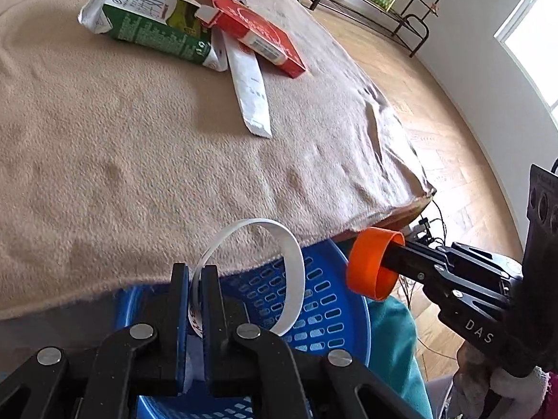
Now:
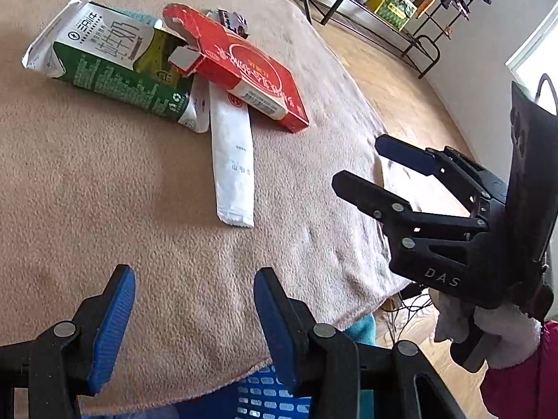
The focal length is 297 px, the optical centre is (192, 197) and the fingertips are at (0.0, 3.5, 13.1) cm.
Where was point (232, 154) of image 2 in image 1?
[249, 83]
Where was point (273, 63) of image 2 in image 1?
[271, 25]
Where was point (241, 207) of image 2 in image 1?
[261, 119]
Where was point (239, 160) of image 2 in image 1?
[254, 87]
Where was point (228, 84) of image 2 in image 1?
[240, 34]
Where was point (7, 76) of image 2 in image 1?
[58, 35]
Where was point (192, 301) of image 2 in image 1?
[232, 186]
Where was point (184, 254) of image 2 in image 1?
[221, 152]
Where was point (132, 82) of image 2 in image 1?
[167, 33]
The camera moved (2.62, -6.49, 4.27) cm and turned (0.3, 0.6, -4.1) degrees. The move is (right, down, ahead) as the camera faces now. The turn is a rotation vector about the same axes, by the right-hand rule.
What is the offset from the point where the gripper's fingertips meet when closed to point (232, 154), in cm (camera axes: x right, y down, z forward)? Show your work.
Match in image 1: (249, 83)
Lens distortion: too large to triangulate
Depth ~ 19.9 cm
Right of the camera = (x - centre x) * depth / focal length = (232 - 192) * 19.9 / 297 = 2.7 cm
Down from the camera = (y - centre y) * depth / focal length = (154 - 197) * 19.9 / 297 = -2.9 cm
From the fingertips = (right, down, depth) - fingertips = (2.7, -2.9, 19.9) - (0.0, 3.5, 13.1) = (2.7, -6.4, 6.8) cm
If I closed now, would that point be between the fingertips? no
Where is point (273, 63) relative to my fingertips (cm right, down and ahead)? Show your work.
Match in image 1: (271, 25)
Lens distortion: too large to triangulate
Depth ~ 25.6 cm
Right of the camera ~ 7.8 cm
Down from the camera ~ -12.9 cm
From the fingertips = (right, down, depth) - fingertips = (7.8, -12.9, 25.6) - (0.0, 3.5, 13.1) = (7.8, -16.4, 12.5) cm
If I closed now, would that point be between the fingertips? no
